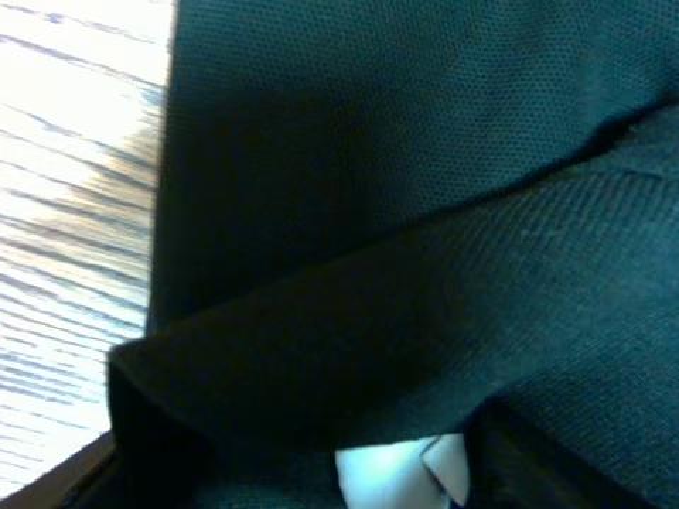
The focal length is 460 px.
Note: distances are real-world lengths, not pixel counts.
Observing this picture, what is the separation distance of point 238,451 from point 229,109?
67mm

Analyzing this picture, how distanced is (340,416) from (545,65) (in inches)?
2.92

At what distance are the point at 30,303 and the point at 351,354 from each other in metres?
0.08

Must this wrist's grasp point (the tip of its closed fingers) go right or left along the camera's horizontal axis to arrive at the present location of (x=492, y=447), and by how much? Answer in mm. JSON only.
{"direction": "right", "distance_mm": 31}

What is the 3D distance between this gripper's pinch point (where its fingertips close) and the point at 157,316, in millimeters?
41

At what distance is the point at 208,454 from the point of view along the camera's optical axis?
9.0 cm

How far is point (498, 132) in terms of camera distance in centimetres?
8.8

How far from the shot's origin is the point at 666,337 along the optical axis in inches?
3.75

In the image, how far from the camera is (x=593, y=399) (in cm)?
9.2

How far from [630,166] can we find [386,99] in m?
0.05

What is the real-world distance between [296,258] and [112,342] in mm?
49

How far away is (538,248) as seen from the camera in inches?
3.16

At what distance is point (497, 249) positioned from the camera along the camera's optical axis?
8.1 centimetres

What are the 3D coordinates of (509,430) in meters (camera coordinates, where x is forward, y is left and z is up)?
(0.077, -0.028, -0.029)

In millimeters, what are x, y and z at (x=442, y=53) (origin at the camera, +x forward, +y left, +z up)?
(87, -19, 38)

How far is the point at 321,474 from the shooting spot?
0.09 meters

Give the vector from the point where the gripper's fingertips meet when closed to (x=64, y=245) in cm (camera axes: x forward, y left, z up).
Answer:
(0.4, 5.7, 3.6)

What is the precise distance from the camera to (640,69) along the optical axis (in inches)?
3.58

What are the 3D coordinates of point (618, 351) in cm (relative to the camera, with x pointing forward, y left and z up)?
(9.4, -5.6, -2.0)

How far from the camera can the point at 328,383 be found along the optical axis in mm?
75

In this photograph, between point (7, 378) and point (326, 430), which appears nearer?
point (326, 430)

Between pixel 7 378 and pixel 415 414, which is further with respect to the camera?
pixel 7 378
